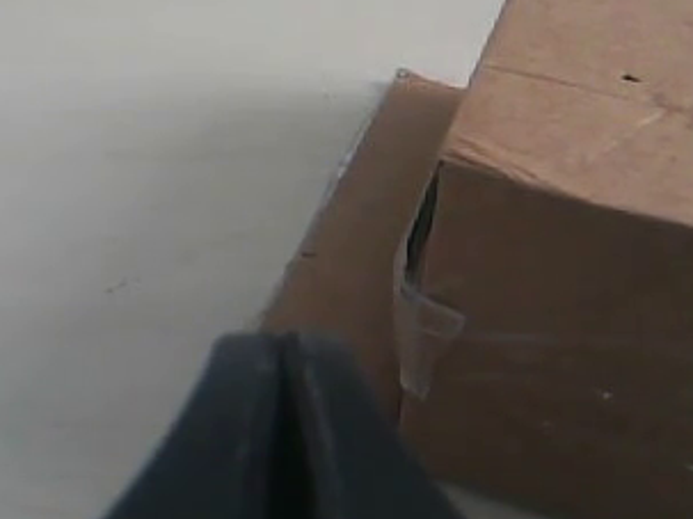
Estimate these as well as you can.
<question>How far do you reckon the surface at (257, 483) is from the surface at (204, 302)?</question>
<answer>About 286 mm apart.</answer>
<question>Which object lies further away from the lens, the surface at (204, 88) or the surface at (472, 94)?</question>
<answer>The surface at (204, 88), I'd say.</answer>
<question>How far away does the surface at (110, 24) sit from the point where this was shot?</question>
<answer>It's about 499 mm away.</answer>
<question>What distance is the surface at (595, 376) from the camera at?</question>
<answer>Roughly 279 mm from the viewpoint.</answer>
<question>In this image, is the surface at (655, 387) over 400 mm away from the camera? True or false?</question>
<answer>False</answer>
